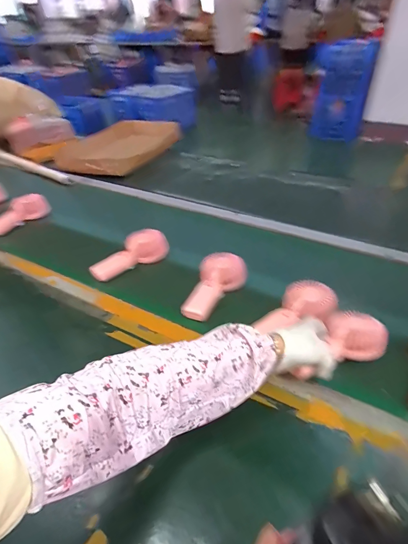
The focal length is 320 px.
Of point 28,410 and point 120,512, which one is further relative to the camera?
point 120,512

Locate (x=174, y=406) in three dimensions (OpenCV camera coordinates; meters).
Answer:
(-0.033, 0.153, 0.345)

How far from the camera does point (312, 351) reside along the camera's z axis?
42.6 cm

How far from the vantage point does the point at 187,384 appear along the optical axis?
353 mm

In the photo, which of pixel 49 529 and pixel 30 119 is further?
pixel 30 119

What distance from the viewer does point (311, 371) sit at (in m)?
0.45

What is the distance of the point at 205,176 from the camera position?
1.19m

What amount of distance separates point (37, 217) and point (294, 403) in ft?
2.93

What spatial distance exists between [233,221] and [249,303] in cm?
28.7

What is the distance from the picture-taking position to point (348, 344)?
0.49 metres

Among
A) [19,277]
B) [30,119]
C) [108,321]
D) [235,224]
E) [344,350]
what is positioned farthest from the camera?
[30,119]

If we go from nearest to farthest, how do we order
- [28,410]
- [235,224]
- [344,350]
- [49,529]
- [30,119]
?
[28,410]
[49,529]
[344,350]
[235,224]
[30,119]

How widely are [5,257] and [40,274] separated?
12.6cm

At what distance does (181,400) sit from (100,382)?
10.1 cm

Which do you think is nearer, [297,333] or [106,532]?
[106,532]

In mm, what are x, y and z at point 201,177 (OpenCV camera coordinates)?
(-7, -312, 1192)

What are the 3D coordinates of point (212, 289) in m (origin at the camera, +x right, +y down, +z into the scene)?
(0.019, 0.039, 0.649)

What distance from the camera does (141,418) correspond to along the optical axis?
0.32 m

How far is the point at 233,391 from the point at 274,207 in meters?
0.85

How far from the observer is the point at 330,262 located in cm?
70.8

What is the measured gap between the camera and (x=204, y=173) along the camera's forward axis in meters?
1.19

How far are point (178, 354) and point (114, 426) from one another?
0.340 ft

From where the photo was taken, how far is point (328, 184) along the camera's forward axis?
43.57 inches
